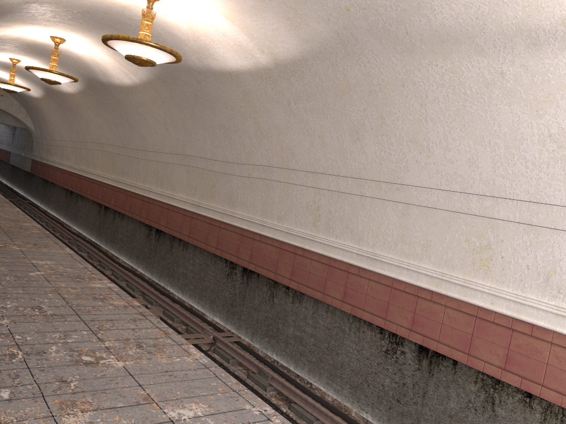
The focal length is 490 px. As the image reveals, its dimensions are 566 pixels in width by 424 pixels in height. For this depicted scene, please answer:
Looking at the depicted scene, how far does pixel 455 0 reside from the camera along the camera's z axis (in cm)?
425

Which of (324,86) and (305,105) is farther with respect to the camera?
(305,105)

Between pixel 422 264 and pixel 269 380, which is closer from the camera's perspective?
pixel 422 264

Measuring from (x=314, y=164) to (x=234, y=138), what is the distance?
2.20m

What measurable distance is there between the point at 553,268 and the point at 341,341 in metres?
3.17

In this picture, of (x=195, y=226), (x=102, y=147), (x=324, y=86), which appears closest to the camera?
(x=324, y=86)

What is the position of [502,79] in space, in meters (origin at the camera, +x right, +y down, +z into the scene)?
(2.05, -1.24, 4.59)

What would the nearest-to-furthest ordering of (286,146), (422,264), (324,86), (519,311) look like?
(519,311)
(422,264)
(324,86)
(286,146)

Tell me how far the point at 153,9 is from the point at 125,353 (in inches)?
188

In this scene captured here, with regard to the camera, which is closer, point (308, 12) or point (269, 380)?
point (308, 12)

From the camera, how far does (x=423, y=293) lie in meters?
5.99

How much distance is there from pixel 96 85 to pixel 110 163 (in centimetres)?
286

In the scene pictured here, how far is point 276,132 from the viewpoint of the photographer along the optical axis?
26.1 feet

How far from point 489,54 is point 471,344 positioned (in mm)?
3066

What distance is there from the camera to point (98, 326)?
534 centimetres

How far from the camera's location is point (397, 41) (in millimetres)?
5084

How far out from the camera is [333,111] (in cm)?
665

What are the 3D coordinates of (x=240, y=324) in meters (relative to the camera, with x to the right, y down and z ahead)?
(-0.79, 2.09, 9.05)

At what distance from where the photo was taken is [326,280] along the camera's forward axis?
7294 mm

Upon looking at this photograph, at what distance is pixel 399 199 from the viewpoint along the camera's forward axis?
6267mm

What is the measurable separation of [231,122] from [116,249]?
282 inches

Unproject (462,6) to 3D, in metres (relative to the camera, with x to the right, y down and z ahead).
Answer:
(1.56, -1.79, 4.26)

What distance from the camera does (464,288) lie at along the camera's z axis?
556 cm
